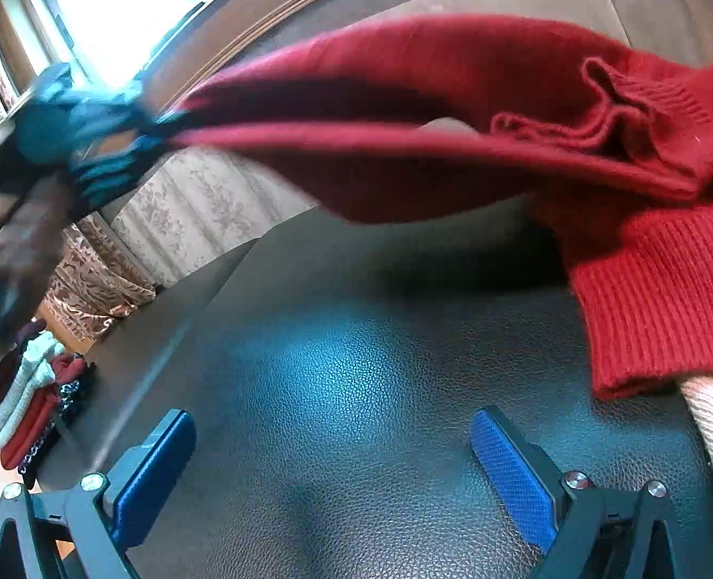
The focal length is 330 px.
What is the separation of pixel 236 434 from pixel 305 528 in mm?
93

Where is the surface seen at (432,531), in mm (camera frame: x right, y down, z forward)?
(29, 86, 94)

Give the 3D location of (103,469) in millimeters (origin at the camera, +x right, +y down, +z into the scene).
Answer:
(-252, 178, 221)

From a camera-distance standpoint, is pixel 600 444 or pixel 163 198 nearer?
pixel 600 444

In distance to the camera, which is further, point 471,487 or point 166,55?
point 166,55

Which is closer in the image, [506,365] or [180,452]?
[180,452]

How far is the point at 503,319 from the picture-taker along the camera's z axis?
0.162 meters

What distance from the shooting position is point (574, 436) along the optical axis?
9.5cm

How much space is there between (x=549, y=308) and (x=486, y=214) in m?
0.130

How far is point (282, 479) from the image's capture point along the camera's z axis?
0.145m

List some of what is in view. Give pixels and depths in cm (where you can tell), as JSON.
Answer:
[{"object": "dark leather seat", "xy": [360, 392], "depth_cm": 17.3}, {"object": "red knit sweater", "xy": [656, 258]}]

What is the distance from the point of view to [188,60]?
409mm

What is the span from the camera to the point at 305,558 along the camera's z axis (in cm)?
10.3

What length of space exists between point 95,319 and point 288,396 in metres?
0.894

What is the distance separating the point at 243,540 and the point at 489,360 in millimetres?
150

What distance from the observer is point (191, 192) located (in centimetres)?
57.9

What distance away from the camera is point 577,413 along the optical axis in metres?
0.101

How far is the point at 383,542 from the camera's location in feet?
0.321
